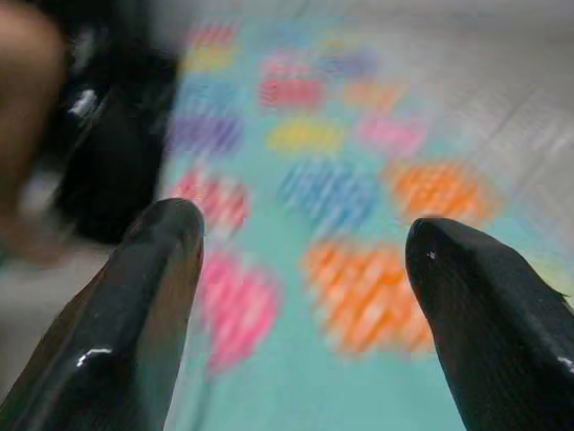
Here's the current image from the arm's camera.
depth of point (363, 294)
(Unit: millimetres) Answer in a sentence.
Its depth is about 458 millimeters.
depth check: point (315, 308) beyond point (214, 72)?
No.
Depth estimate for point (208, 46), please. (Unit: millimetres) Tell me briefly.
Approximately 1018 millimeters.
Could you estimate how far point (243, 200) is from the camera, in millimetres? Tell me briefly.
Close to 563 millimeters.
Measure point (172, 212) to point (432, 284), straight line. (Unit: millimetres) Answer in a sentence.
They're about 58 millimeters apart.
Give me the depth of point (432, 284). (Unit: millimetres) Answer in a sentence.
Point (432, 284) sits about 91 millimeters away.
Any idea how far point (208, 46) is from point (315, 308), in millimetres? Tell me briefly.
Looks like 802 millimeters.
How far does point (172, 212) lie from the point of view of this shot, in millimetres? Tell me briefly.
Close to 92 millimeters.
